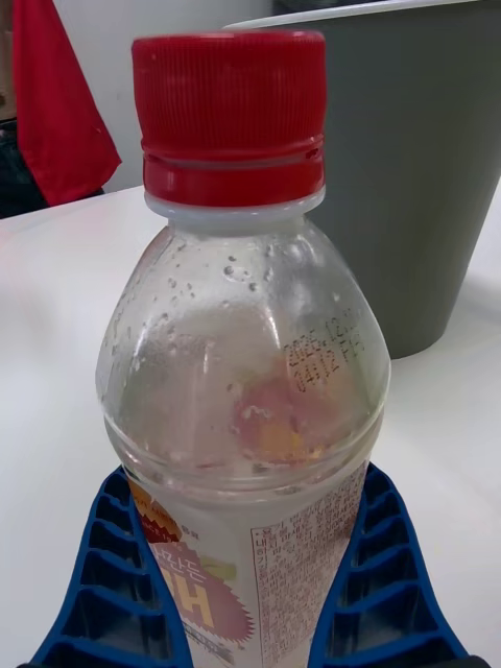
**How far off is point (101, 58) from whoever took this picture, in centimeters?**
Maybe 108.8cm.

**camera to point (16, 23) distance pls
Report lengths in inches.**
Estimated at 29.4in.

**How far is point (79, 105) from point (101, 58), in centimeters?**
It comes to 35.9cm.

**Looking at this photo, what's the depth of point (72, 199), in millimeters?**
Roughly 947mm.

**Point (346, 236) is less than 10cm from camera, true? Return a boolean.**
False

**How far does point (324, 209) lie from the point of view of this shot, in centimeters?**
Approximately 25.4cm.

